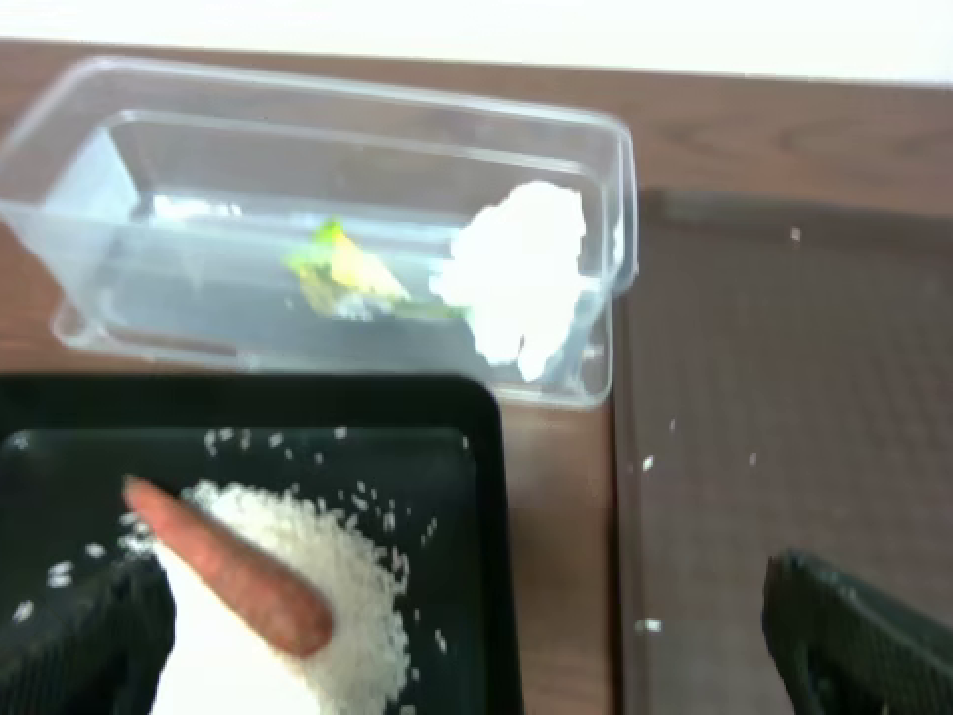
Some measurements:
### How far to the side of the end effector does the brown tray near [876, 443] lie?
230 millimetres to the right

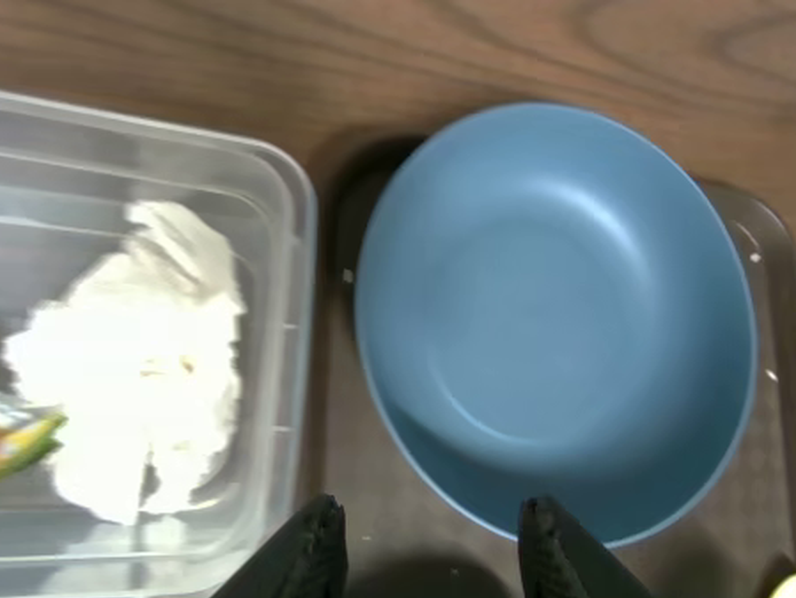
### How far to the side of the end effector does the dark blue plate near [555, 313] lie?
68 millimetres to the right

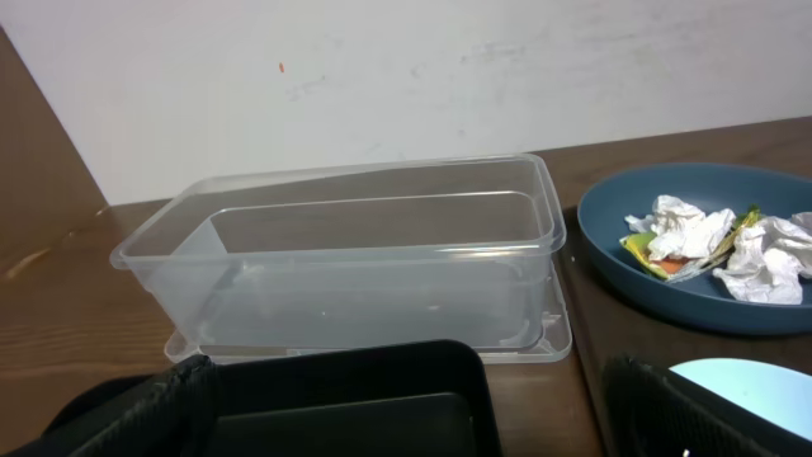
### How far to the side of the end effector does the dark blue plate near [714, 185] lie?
286 millimetres to the right

